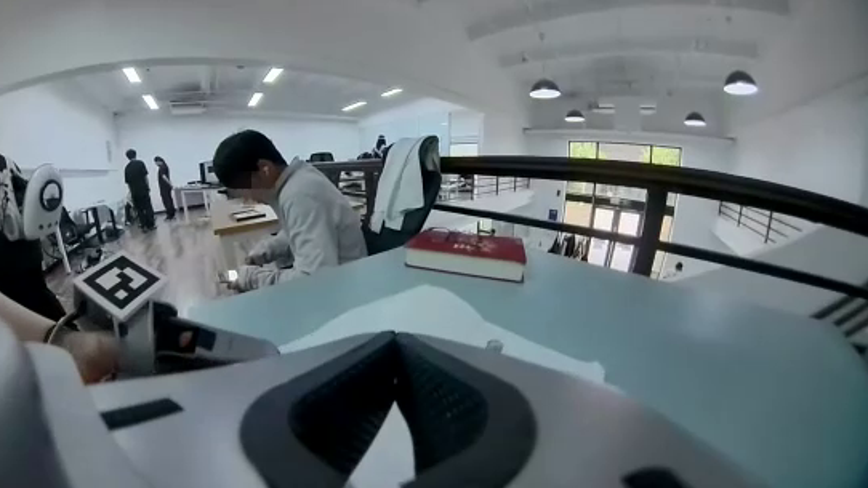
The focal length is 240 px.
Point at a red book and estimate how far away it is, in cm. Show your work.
Pixel: (466, 253)
Endpoints: (409, 244), (526, 262)
Span in pixels = √((526 − 409)² + (262 − 244)²) = 118 px
Real span ≈ 26.8 cm
Distance = focal length × real span ÷ span in pixels = 240 × 26.8 ÷ 118 = 54.5 cm
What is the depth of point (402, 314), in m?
0.372
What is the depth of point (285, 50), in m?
2.279
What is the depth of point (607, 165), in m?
0.582
